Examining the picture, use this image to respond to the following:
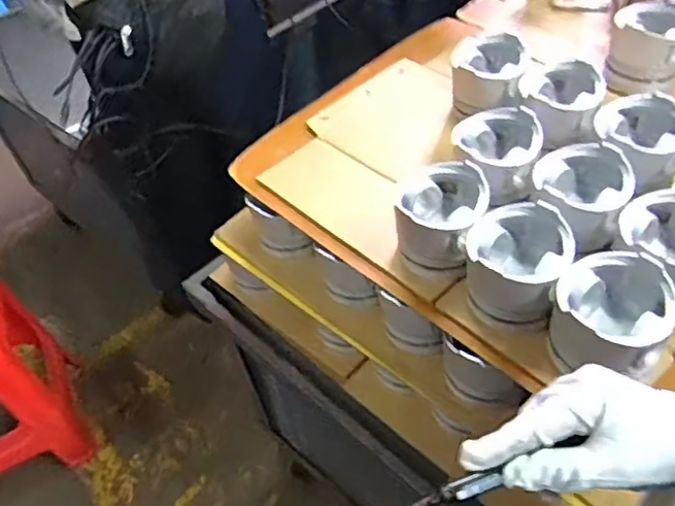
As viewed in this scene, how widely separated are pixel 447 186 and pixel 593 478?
43.9cm

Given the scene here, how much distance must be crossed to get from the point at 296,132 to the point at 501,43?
31.3cm

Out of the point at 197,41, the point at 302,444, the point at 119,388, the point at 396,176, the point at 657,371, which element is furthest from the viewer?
the point at 119,388

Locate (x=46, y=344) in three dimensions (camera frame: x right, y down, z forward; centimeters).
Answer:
(-74.5, 23.5, 168.6)

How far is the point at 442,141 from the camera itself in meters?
0.900

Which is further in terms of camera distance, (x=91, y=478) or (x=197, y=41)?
(x=91, y=478)

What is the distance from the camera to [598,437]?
36.9 centimetres

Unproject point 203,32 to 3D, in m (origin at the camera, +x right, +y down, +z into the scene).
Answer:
(-0.220, -0.364, 1.065)

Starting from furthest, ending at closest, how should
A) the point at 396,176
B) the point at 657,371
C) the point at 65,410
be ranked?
1. the point at 65,410
2. the point at 396,176
3. the point at 657,371

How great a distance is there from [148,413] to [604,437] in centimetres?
140.7

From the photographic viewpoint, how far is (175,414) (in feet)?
5.259

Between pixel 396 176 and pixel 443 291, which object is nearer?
pixel 443 291

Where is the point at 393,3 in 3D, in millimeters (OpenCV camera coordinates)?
(124, -554, 1412)

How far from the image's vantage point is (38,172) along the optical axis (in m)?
1.923

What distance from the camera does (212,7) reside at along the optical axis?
1.065 meters

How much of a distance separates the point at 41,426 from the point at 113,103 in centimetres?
78.8

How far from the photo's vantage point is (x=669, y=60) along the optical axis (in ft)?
2.864

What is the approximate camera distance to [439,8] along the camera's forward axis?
1392mm

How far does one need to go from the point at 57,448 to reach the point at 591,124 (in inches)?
52.43

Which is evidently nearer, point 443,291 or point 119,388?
point 443,291

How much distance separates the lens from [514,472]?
1.249 ft

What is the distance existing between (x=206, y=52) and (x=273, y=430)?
73.9 centimetres

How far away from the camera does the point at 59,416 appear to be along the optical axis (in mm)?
1458
